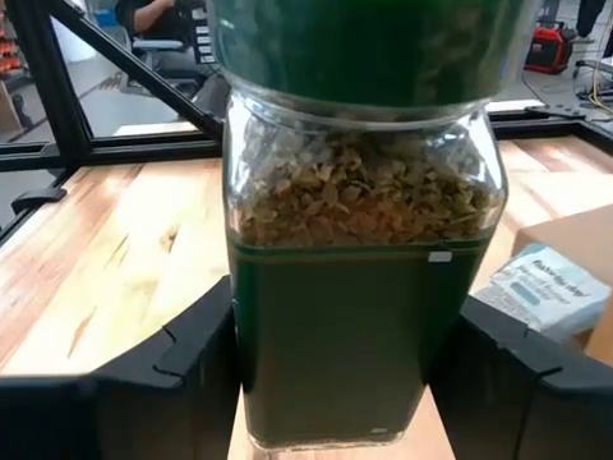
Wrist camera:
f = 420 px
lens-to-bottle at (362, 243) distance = 0.06 meters.
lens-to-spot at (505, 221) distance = 0.44 meters.
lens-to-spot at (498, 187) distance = 0.06 meters.
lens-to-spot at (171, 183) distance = 0.58 meters.
